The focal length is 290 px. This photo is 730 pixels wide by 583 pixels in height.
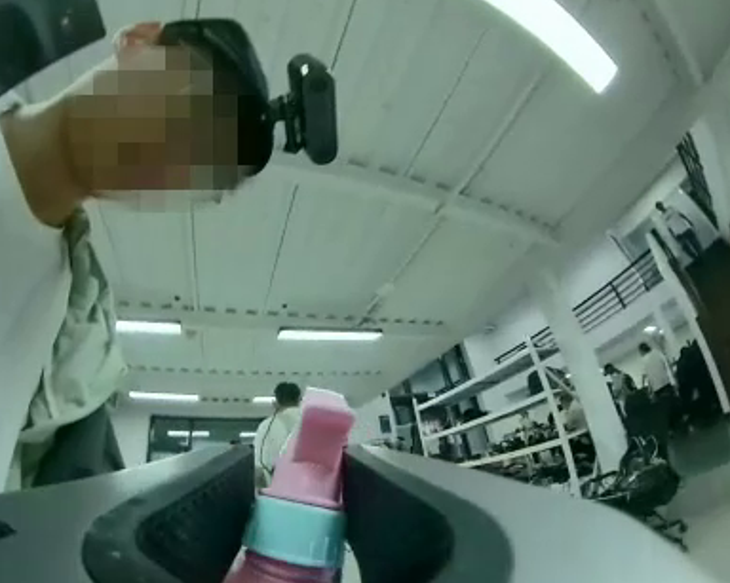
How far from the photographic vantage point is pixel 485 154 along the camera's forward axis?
2.019 metres

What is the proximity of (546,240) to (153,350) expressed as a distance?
4.805 m

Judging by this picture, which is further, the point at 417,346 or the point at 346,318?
the point at 417,346

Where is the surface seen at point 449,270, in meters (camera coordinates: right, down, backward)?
(0.901, -0.223, -3.129)

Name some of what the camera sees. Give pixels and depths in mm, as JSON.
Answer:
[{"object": "teal collar", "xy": [297, 530], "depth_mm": 67}]

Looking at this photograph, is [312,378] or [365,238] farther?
[312,378]

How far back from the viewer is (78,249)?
317 mm

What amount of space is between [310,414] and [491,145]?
91.95 inches

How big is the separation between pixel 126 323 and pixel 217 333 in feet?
3.554

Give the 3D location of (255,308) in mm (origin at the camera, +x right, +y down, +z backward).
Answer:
(-1184, 182, -2986)

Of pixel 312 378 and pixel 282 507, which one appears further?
pixel 312 378

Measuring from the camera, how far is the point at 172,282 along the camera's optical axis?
7.702 ft

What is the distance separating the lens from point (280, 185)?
6.097 feet

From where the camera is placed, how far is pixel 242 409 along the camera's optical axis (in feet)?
15.182

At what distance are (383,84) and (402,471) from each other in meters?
1.865

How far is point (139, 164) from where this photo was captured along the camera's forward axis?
21.4 cm

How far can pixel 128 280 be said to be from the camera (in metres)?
2.159

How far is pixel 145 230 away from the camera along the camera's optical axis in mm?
1813
